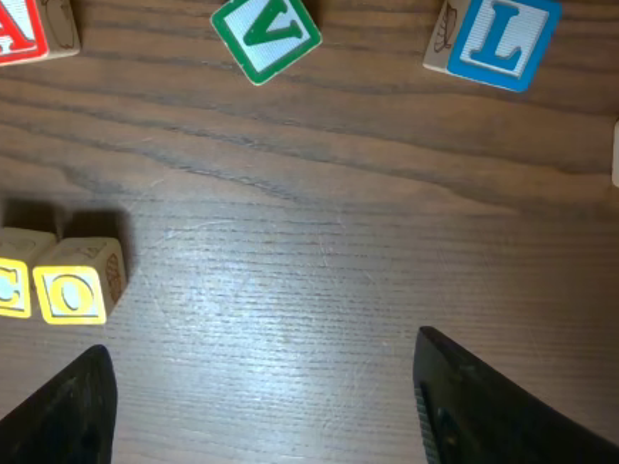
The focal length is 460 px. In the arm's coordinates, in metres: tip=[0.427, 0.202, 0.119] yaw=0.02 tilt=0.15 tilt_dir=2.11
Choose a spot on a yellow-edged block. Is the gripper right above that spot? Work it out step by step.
Yellow-edged block: pixel (0, 262)
Where the gripper would land: (271, 201)
Gap right in the picture ≈ -0.117 m
Gap up in the picture ≈ -0.023 m
Picture right, in the arm's axes = (cos(yaw), sin(yaw)) = (cos(0.02), sin(0.02)) = (1.000, 0.020)
Picture up, in the arm's axes = (-sin(yaw), cos(yaw)) = (-0.020, 1.000)
Move = gap right × picture right + gap up × picture up = -0.117 × (1.000, 0.020) + (-0.023) × (-0.020, 1.000) = (-0.117, -0.025) m
Target = tip + move = (0.427, 0.202) + (-0.117, -0.025) = (0.310, 0.177) m
Distance to move = √((-0.117)² + (-0.025)²) = 0.120 m
Lined up (within 0.02 m)? 0.120 ≥ 0.02, so no
